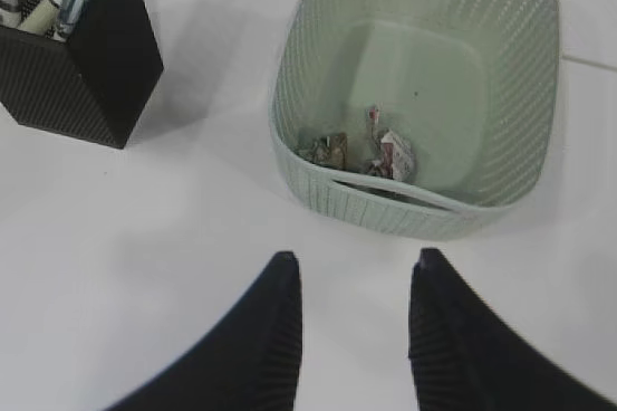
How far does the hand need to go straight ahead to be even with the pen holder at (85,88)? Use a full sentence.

The along-axis distance from the fingertips to the pen holder at (85,88) works out to 0.191 metres.

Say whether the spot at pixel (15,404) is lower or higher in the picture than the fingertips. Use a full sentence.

In the picture, the spot at pixel (15,404) appears lower than the fingertips.

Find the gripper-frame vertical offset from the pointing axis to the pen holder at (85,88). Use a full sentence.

The up/down move of the end effector in its own frame that lines it up with the pen holder at (85,88) is 0.020 metres down.

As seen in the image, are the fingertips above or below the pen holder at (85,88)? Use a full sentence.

In the image, the fingertips are below the pen holder at (85,88).

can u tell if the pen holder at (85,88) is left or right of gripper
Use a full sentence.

To line up with the pen holder at (85,88), the gripper must shift left.

